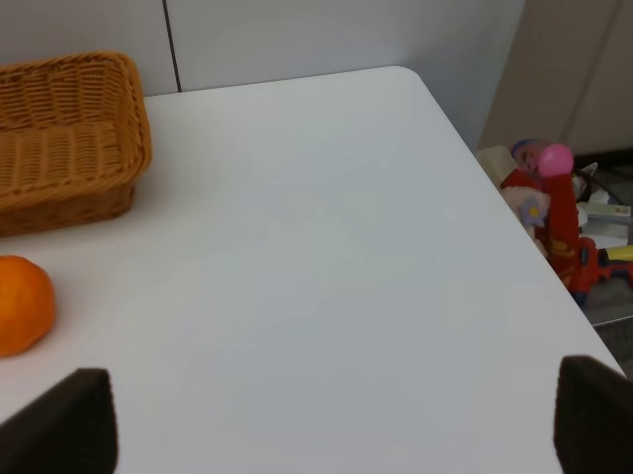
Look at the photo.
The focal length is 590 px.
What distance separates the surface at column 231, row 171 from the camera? 23.2 inches
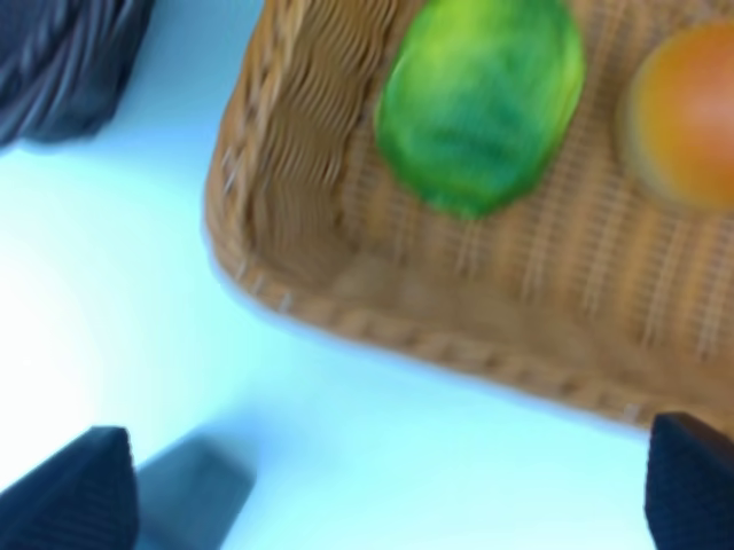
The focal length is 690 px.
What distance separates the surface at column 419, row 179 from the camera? 9.5 inches
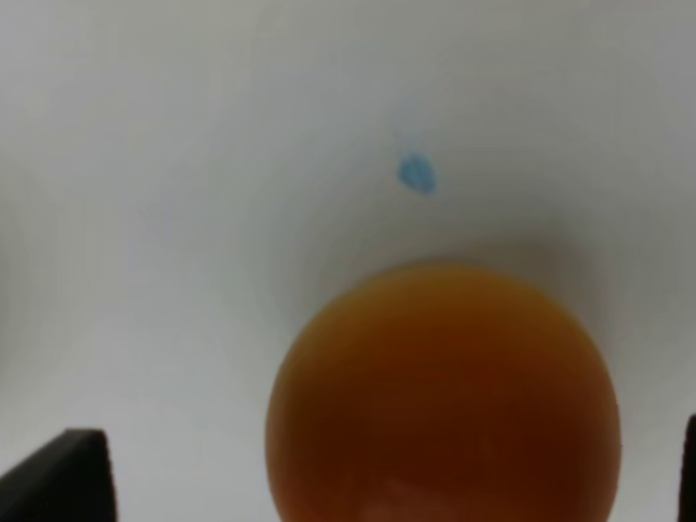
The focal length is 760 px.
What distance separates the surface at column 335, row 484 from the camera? 5.0 inches
